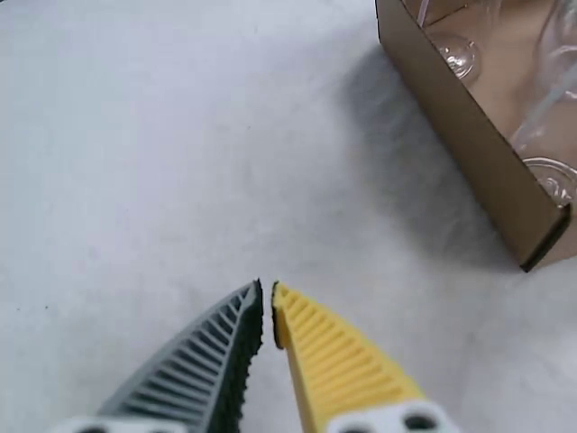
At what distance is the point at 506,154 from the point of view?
0.139 metres

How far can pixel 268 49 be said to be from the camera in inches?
10.15

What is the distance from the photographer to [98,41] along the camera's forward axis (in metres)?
0.298

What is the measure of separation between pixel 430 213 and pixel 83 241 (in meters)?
0.183

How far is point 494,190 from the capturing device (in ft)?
0.531

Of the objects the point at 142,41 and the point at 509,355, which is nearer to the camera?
the point at 509,355

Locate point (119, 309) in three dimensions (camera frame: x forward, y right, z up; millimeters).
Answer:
(201, -84, -46)

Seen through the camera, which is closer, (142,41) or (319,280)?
(319,280)

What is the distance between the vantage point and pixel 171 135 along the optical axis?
0.243 meters

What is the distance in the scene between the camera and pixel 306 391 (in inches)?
3.50

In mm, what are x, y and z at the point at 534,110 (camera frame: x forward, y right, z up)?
(192, 115, 50)

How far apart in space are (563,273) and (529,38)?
125mm

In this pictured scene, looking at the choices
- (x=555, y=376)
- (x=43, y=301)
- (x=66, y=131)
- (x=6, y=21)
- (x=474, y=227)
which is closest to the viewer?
(x=555, y=376)

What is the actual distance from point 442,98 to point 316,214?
0.077 m

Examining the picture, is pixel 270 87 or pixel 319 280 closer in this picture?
pixel 319 280

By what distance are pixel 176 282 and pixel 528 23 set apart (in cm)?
22.8

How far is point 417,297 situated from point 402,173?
0.201ft

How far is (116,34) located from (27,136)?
9.7 cm

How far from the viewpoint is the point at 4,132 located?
27.6cm

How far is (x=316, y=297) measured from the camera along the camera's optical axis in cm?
18.4

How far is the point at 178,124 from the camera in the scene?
0.805 ft

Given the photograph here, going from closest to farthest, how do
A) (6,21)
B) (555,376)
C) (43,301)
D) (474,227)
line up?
(555,376), (474,227), (43,301), (6,21)

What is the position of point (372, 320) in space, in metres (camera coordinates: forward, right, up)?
(0.175, 0.036, -0.045)
